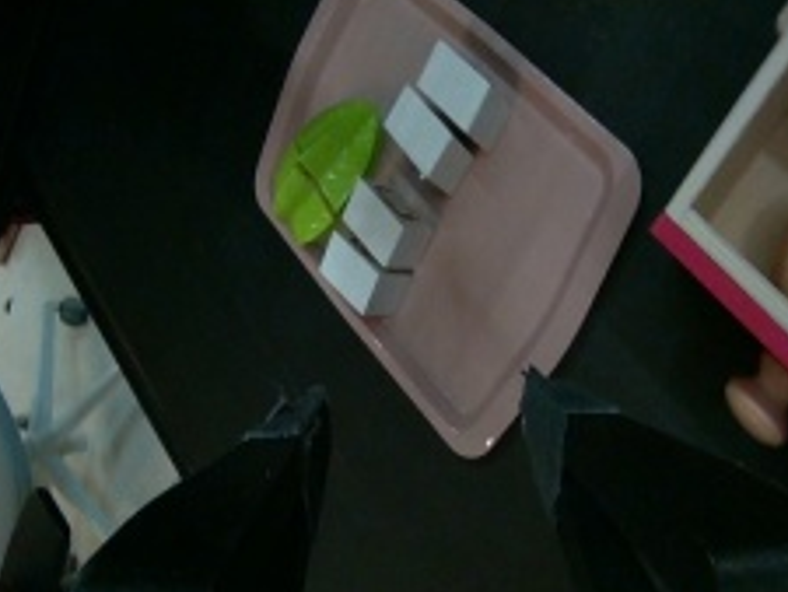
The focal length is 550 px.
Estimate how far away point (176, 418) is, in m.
0.50
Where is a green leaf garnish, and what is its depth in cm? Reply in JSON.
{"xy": [327, 159], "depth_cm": 36.1}
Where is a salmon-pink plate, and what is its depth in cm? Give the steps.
Pixel: (527, 264)
Edges: (287, 77), (577, 330)
Size in the image = √((577 − 287)² + (330 − 77)²) = 385 px
Actual size ≈ 24.2 cm
Distance = focal length × actual size ÷ size in the image = 550 × 24.2 ÷ 385 = 34.6 cm
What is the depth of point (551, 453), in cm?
12.8
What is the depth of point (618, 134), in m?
0.30
